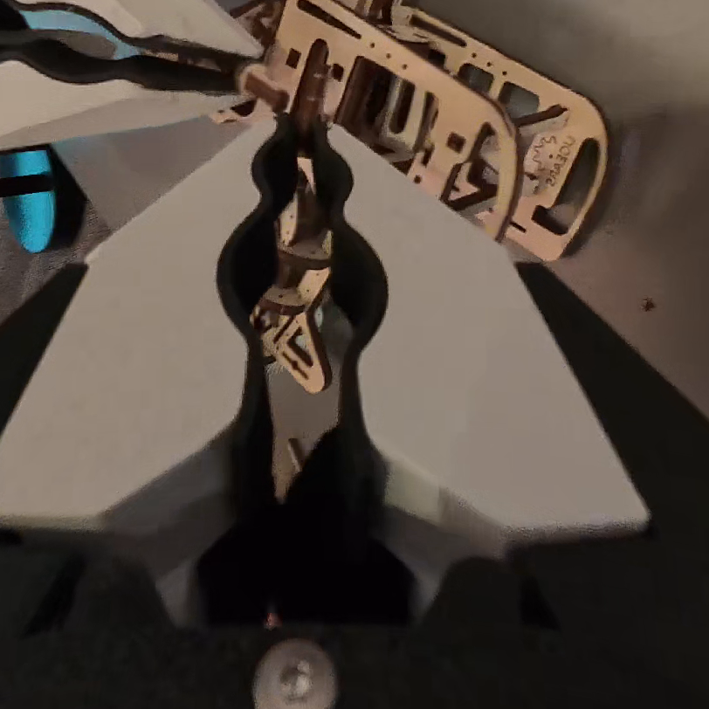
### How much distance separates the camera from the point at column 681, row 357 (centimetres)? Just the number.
16.8

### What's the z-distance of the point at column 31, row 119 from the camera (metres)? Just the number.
0.145

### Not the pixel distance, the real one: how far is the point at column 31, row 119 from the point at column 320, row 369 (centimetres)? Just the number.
10.1

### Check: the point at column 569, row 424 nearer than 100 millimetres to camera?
yes

